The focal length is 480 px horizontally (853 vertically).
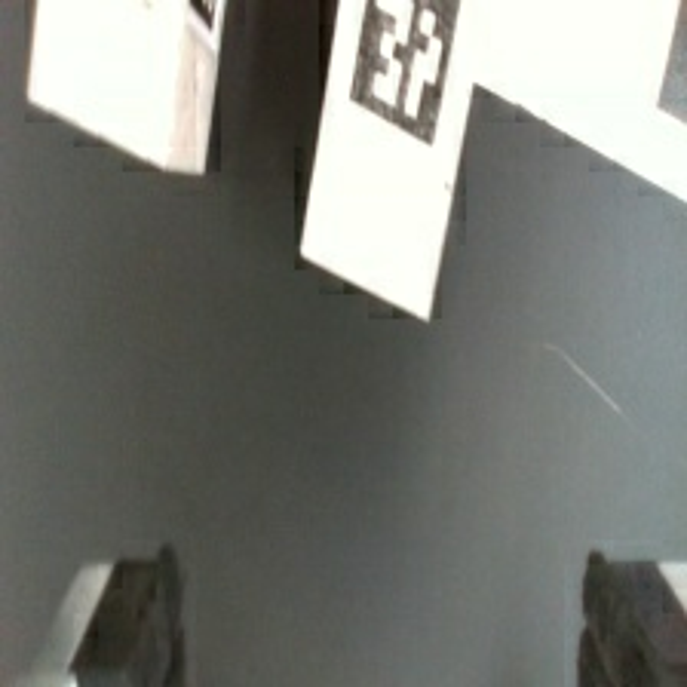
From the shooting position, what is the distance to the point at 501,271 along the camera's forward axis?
139mm

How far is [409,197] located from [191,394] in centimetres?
7.3

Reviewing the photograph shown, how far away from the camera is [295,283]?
0.455 feet

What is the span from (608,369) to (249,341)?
10.5cm

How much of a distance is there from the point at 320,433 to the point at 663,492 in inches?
4.10

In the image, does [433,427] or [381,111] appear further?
[433,427]

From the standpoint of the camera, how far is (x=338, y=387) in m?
0.14

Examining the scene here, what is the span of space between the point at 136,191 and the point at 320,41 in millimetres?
56

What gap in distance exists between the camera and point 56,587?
146 millimetres

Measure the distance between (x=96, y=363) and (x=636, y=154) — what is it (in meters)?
0.16

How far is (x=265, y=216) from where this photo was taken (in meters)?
0.14

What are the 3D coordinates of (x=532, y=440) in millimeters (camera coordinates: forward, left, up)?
(144, -55, -17)

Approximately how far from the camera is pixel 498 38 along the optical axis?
13.3cm

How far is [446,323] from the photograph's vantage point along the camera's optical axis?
0.14 meters

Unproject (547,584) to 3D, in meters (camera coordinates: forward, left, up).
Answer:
(0.149, -0.061, -0.042)

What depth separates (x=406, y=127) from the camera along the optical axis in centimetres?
10.5

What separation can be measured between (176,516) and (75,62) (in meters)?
0.07

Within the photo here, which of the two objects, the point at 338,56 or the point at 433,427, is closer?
the point at 338,56

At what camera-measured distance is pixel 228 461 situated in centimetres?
14.3

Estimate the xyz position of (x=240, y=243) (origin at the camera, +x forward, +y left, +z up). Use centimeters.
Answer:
(13.7, 3.1, 1.5)
